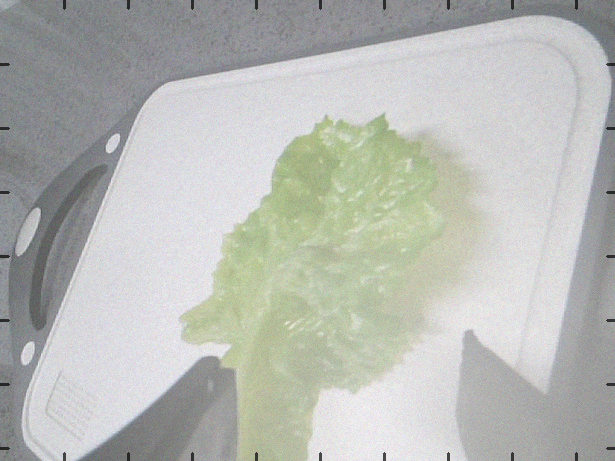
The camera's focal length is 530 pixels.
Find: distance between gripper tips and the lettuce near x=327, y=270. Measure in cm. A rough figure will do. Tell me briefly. 7 centimetres away.
